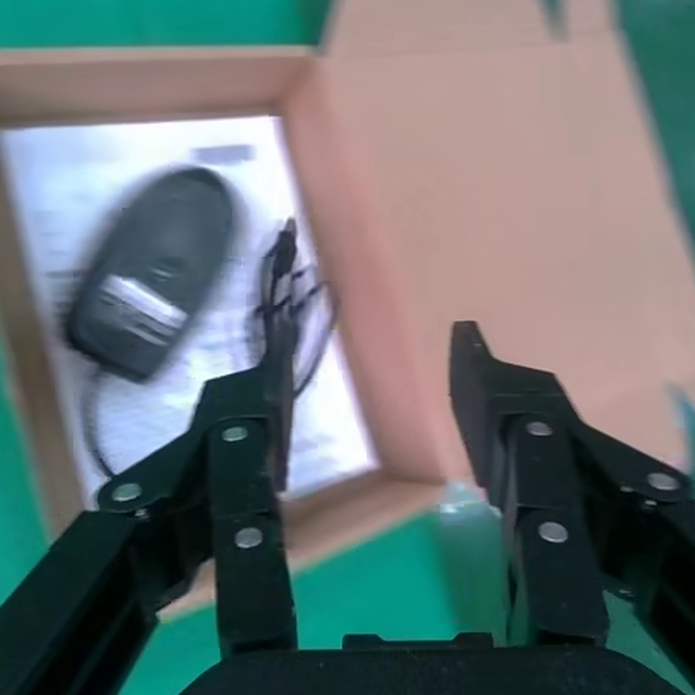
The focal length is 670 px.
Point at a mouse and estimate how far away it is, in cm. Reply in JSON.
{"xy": [148, 269], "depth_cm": 32.5}
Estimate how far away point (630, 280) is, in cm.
43.6
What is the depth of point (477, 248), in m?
0.39
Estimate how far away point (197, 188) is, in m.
0.35
